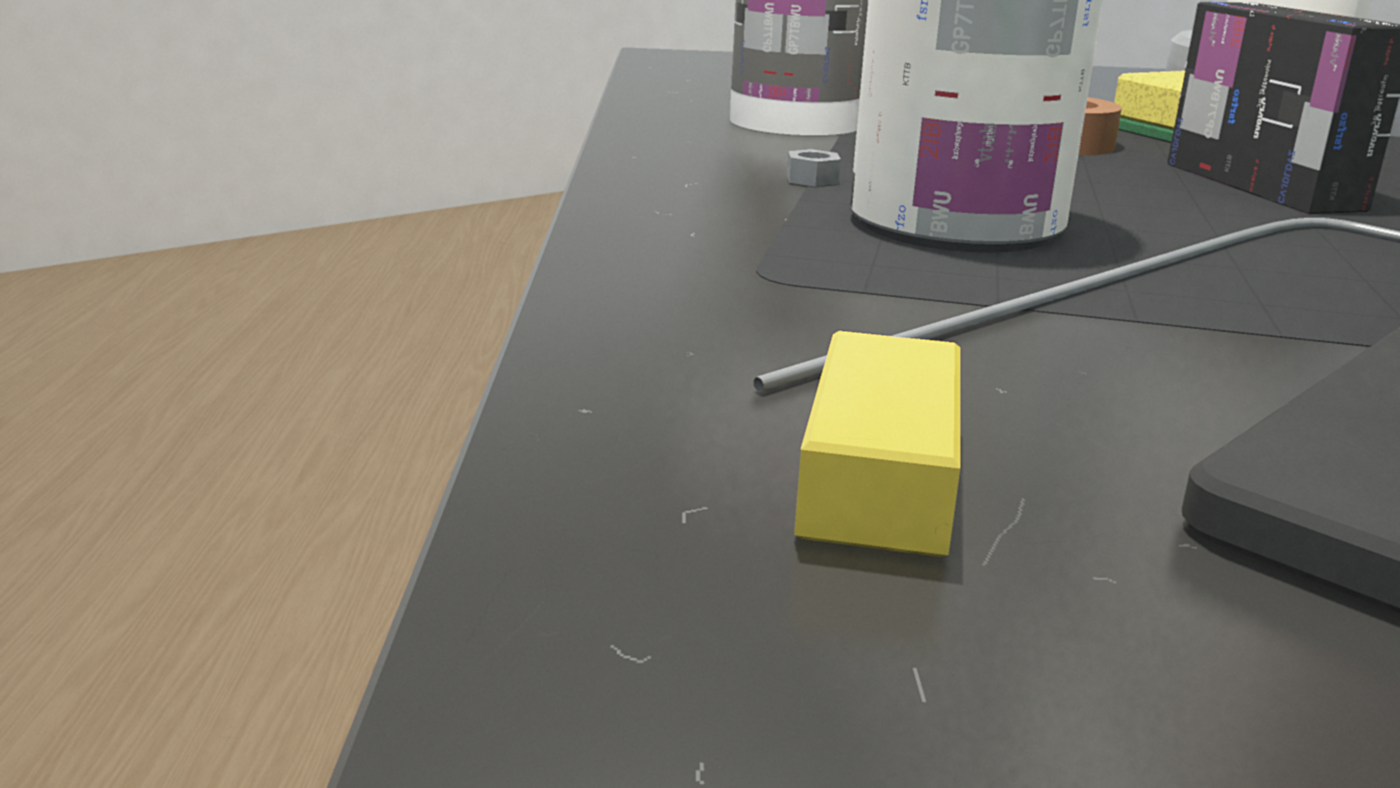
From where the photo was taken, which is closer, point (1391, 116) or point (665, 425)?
point (665, 425)

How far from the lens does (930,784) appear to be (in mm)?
160

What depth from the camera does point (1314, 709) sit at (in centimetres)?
17.8

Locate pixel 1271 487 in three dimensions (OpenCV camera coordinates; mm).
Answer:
(102, 17, 217)

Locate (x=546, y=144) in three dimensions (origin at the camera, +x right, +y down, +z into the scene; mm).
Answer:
(-484, -786, 3831)

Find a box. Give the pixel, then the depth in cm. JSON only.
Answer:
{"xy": [1288, 104], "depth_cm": 46.6}

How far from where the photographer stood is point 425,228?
11.342 ft

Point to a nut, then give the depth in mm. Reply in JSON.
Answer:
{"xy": [813, 168], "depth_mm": 467}

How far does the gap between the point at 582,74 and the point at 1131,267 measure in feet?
11.902

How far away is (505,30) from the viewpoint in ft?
11.843

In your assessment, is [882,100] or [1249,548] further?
[882,100]

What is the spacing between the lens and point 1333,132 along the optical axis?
449mm

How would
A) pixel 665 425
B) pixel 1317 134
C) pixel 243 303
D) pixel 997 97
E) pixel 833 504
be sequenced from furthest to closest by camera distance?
pixel 243 303, pixel 1317 134, pixel 997 97, pixel 665 425, pixel 833 504

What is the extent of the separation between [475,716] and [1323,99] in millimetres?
413

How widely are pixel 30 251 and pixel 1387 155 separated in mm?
3106

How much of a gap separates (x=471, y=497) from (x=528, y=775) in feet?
0.258

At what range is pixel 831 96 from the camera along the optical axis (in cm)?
56.3

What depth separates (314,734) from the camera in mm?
1431

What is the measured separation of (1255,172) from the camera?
19.10 inches
